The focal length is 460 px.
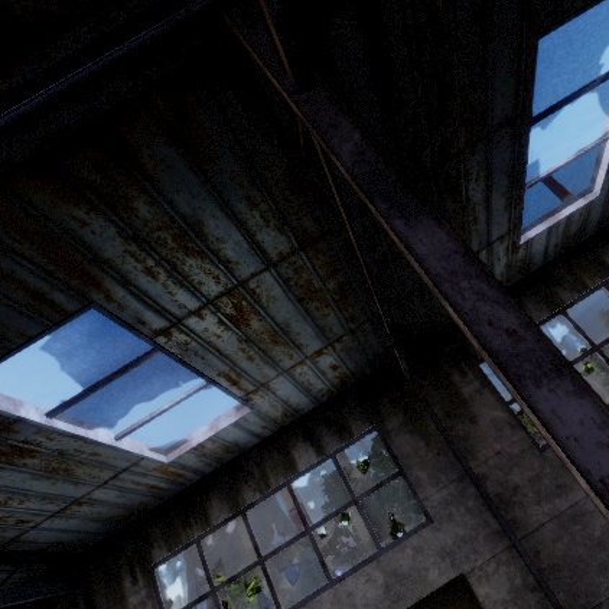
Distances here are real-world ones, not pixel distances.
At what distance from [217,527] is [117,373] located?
16.5ft

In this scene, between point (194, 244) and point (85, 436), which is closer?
point (194, 244)

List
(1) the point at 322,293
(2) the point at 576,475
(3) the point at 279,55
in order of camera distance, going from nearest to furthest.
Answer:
(2) the point at 576,475 < (3) the point at 279,55 < (1) the point at 322,293

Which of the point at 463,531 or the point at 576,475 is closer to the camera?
the point at 576,475

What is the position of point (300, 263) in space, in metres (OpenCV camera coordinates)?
(-0.03, -0.60, 6.50)

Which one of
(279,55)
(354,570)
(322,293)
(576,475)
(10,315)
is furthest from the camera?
(354,570)

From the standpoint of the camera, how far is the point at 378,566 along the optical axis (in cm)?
889

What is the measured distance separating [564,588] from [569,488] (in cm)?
159

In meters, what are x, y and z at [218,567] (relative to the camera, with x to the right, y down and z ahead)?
(-4.82, 15.10, 28.20)

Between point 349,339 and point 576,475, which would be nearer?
point 576,475

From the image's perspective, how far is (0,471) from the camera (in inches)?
284

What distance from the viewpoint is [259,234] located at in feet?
18.9

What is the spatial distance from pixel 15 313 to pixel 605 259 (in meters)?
10.8

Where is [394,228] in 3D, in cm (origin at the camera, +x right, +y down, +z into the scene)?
(47, -39, 231)

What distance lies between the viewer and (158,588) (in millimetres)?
10008

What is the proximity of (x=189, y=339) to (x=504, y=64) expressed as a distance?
18.0ft

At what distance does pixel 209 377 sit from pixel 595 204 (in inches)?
324

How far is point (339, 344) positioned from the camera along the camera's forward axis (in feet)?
28.7

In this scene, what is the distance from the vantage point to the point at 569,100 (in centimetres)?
636

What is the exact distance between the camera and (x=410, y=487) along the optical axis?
9.27 meters

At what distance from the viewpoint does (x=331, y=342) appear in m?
8.55

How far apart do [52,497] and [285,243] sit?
6172 mm

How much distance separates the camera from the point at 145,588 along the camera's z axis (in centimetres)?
1003
